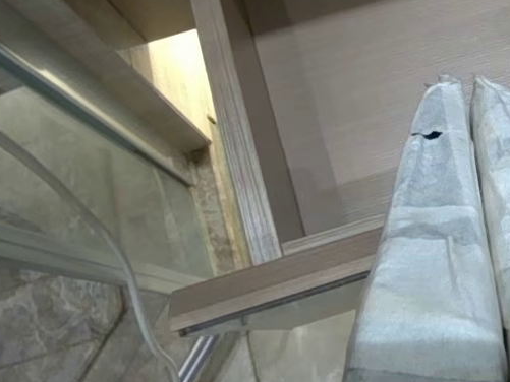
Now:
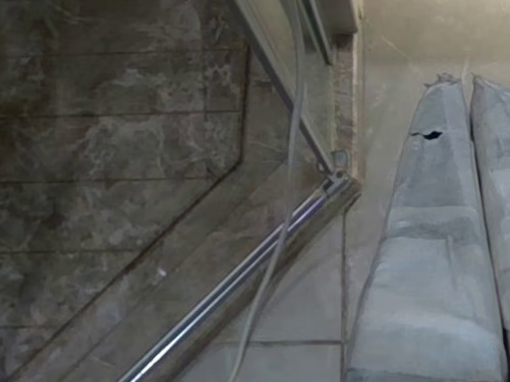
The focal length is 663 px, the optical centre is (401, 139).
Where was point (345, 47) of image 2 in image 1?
[203, 162]
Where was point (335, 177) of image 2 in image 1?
hidden
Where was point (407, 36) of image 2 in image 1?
hidden
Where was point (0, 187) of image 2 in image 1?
out of view
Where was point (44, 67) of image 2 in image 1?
out of view
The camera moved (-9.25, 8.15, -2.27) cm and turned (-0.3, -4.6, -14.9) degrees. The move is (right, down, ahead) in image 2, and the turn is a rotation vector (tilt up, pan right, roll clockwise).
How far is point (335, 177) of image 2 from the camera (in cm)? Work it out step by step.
Same point in image 1: hidden, so can't triangulate
Estimated depth ≈ 72.5 cm
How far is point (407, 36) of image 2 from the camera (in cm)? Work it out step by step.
Same point in image 1: hidden, so can't triangulate
Estimated depth ≈ 83.7 cm
